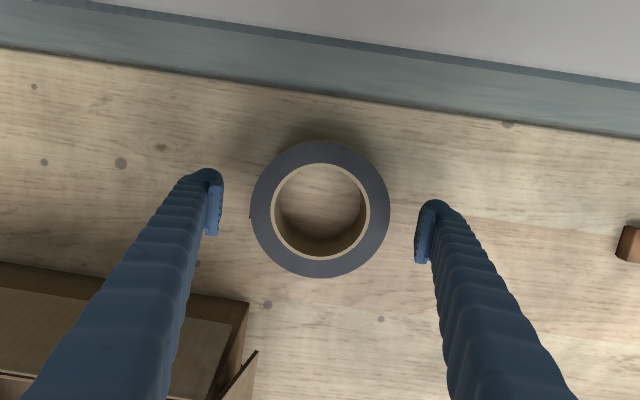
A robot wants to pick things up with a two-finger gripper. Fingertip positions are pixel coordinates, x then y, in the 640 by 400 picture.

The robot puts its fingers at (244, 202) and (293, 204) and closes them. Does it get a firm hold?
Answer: Yes

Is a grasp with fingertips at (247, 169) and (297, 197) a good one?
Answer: Yes

